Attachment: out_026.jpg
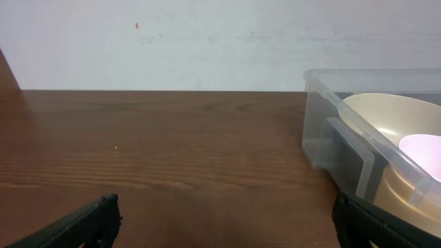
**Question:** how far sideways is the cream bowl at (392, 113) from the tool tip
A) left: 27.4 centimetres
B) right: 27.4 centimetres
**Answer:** B

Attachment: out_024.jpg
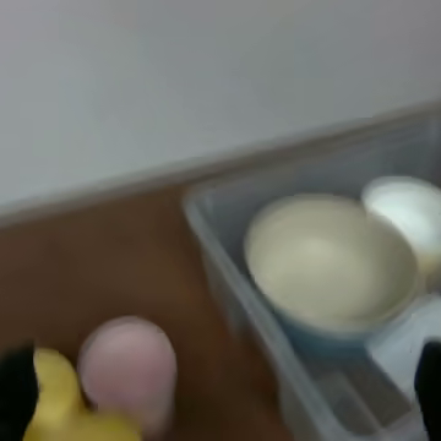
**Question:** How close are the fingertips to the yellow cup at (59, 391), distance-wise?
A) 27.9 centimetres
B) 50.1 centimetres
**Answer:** A

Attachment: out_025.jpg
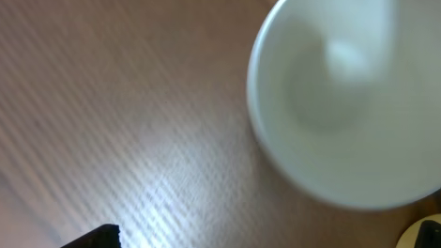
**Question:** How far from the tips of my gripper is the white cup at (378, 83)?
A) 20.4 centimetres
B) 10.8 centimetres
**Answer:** B

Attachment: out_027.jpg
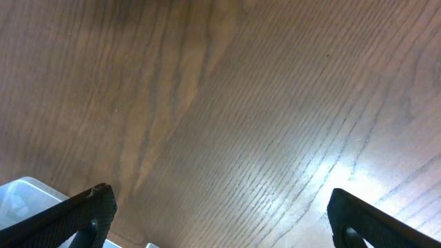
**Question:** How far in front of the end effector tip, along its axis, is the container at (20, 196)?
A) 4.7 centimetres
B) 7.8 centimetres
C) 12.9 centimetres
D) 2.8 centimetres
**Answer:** C

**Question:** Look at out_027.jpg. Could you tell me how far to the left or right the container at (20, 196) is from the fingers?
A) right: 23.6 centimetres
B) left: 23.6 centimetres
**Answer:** B

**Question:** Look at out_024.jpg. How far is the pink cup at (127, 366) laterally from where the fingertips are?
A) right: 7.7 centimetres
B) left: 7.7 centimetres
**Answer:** B

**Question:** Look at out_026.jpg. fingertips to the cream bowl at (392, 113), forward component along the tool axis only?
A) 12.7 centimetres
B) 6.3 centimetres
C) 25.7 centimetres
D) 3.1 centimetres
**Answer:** C

